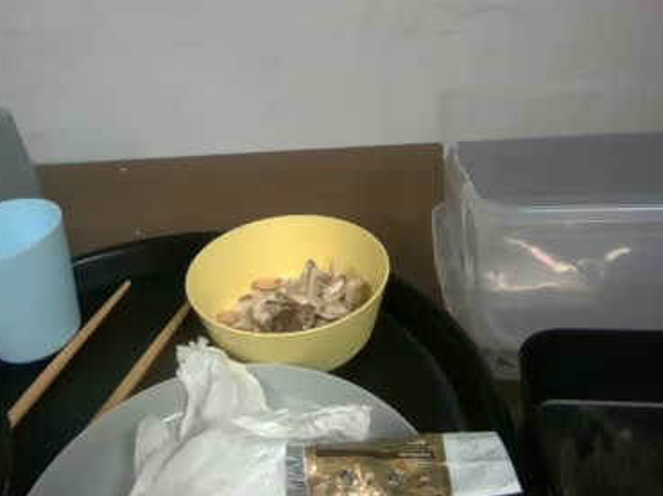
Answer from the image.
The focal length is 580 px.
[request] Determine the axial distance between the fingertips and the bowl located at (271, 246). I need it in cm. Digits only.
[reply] 28.1
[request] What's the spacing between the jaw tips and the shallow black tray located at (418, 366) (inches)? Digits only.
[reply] 9.8
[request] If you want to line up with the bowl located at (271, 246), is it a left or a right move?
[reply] left
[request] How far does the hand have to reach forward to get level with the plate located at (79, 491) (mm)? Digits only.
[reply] 119
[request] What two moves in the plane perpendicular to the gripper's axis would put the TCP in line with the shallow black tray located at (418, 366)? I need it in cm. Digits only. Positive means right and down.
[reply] 7.5, 14.1
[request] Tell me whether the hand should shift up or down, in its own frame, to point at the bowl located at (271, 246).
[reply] down
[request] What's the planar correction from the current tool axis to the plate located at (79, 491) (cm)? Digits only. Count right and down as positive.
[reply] -9.5, 15.5
